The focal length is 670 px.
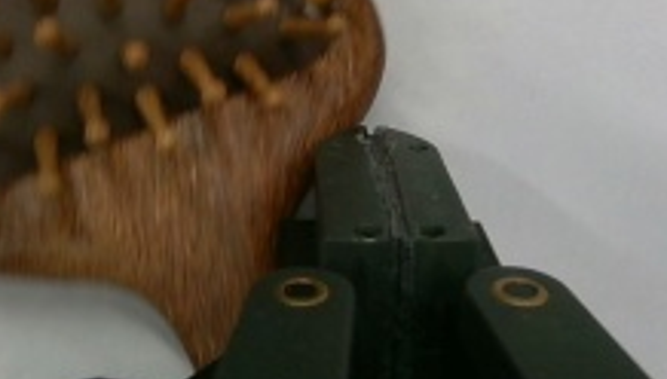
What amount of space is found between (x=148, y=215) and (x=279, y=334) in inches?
1.17

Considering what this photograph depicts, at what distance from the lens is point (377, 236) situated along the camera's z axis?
0.248ft

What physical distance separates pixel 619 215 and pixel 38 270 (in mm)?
96

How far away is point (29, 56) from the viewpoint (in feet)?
0.270

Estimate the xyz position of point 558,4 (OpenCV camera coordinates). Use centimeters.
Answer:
(4.5, -3.7, 13.2)

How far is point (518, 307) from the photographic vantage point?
69mm

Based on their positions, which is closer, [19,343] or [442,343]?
[442,343]

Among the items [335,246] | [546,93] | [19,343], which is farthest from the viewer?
[546,93]

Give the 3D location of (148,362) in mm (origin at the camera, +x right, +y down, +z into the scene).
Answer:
(-26, 24, 94)

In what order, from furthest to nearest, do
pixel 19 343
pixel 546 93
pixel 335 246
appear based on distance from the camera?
pixel 546 93
pixel 19 343
pixel 335 246

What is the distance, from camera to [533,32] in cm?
12.9

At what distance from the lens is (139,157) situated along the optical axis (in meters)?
0.085

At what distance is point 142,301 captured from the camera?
9.6cm

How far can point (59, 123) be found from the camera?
0.274 ft

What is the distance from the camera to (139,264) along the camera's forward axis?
8.4 centimetres

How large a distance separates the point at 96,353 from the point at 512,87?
86mm

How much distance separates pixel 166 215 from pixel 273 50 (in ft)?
0.089

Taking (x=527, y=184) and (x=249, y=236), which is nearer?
(x=249, y=236)

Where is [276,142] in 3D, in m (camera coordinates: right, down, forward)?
(-0.008, -0.007, 0.090)

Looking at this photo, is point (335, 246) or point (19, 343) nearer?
point (335, 246)

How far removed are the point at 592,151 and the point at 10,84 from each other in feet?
0.322

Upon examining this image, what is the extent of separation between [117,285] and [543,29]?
3.63 inches

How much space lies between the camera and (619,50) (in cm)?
13.1
